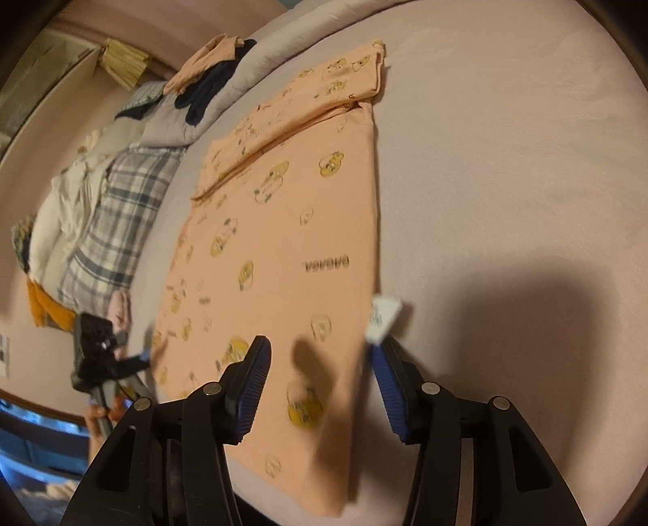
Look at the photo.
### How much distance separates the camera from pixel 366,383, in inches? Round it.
Approximately 4 inches.

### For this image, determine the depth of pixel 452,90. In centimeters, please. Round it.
Approximately 12 centimeters.

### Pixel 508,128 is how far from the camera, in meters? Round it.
Approximately 0.09 meters.

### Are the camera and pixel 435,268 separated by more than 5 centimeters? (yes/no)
Yes.

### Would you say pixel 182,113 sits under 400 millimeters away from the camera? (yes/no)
No.

